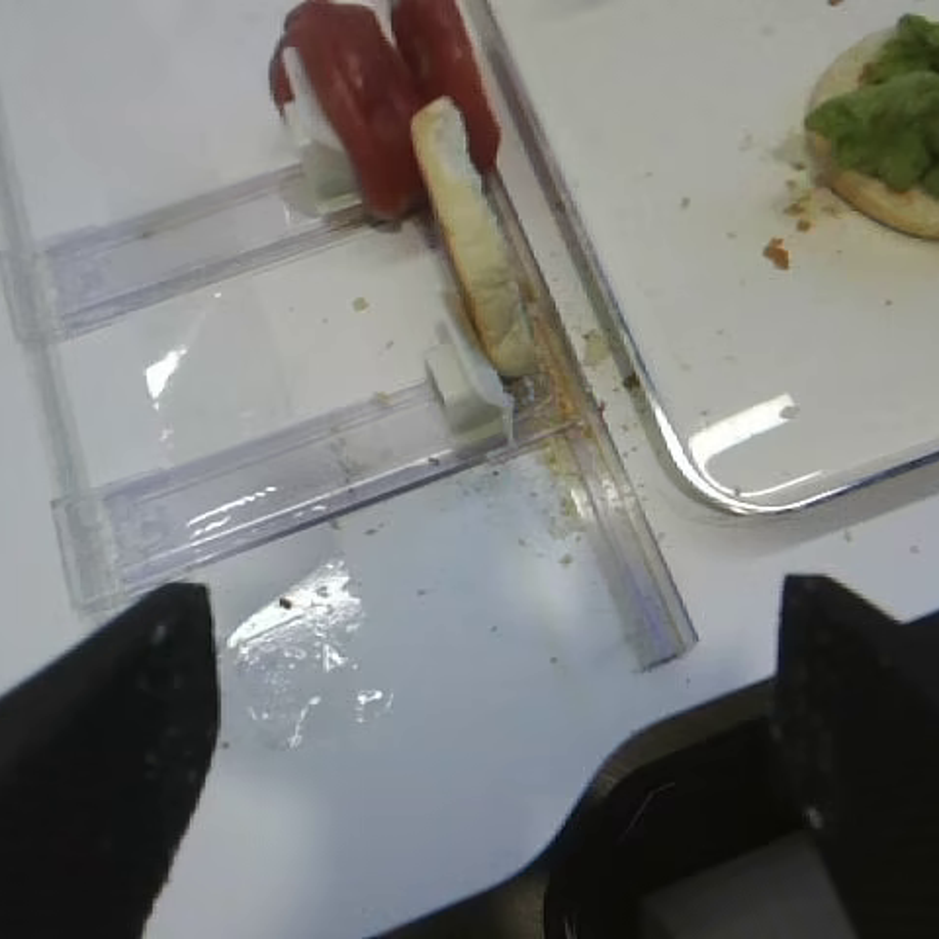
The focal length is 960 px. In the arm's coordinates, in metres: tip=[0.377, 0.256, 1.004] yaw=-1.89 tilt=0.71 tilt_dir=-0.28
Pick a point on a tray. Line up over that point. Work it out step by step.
Tray: pixel (803, 382)
Going straight down, the gripper lands at: (509, 711)
Error right in the picture ≈ 0.103 m
Error up in the picture ≈ 0.109 m
Picture right, in the arm's axes = (cos(yaw), sin(yaw)) = (cos(-1.89), sin(-1.89)) = (-0.314, -0.949)
Picture up, in the arm's axes = (-sin(yaw), cos(yaw)) = (0.949, -0.314)
Move = error right × picture right + error up × picture up = 0.103 × (-0.314, -0.949) + 0.109 × (0.949, -0.314) = (0.071, -0.132) m
New position = tip + move = (0.377, 0.256) + (0.071, -0.132) = (0.448, 0.124) m
Distance to move = √(0.071² + (-0.132)²) = 0.150 m
Lined up to begin with (within 0.02 m)? 0.150 ≥ 0.02, so no
